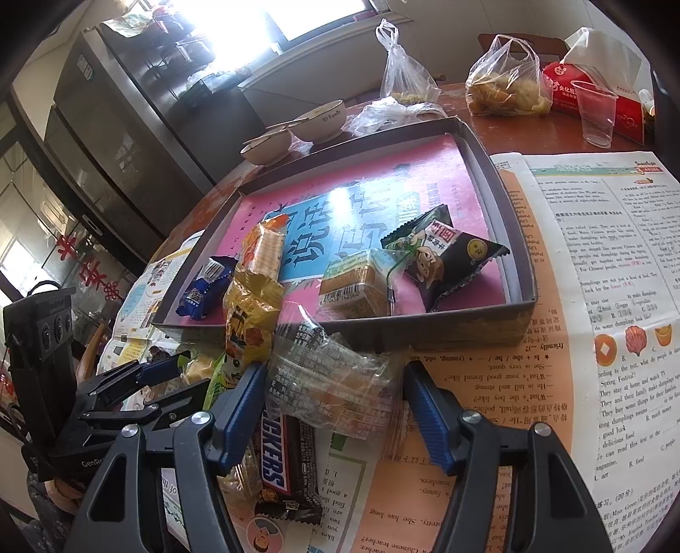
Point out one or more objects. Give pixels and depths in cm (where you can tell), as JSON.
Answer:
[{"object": "clear cracker packet", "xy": [332, 383]}, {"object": "plastic cup", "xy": [595, 115]}, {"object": "black packet", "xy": [446, 260], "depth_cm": 11.5}, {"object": "gold packet", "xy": [251, 306], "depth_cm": 11.6}, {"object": "tan cracker block", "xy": [357, 285], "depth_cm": 12.4}]

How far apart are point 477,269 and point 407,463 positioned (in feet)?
0.320

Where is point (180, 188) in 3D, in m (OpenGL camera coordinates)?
(-0.611, 0.424, -0.819)

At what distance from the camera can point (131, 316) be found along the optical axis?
0.360 metres

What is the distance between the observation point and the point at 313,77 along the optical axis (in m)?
0.925

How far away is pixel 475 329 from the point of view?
0.101 meters

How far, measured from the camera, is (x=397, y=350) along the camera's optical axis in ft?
0.399

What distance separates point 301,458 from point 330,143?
18.12 inches

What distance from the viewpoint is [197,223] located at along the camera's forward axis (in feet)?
1.550

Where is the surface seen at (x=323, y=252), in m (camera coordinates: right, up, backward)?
(-0.011, 0.035, -0.201)

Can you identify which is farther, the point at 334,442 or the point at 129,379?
the point at 129,379

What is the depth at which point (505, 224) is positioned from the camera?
12.2cm

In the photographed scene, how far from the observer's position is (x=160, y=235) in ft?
3.571

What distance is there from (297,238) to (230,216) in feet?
0.490

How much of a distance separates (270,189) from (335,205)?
13.8 centimetres

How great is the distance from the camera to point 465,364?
0.386 ft

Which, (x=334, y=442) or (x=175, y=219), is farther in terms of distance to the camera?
(x=175, y=219)

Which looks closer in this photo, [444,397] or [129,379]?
[444,397]
